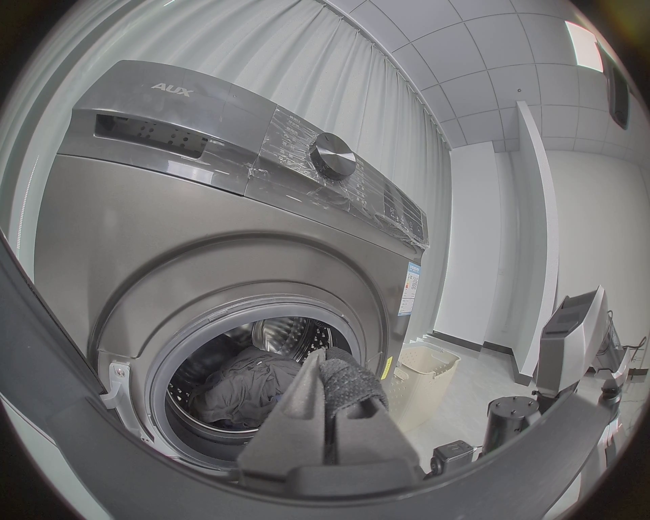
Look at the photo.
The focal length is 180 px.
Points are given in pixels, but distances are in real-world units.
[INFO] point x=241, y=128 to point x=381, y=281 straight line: 0.274 meters
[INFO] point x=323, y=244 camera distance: 0.203 meters
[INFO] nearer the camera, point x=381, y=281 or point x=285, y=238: point x=285, y=238
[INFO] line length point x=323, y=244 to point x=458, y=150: 3.541 meters
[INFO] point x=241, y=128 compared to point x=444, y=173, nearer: point x=241, y=128
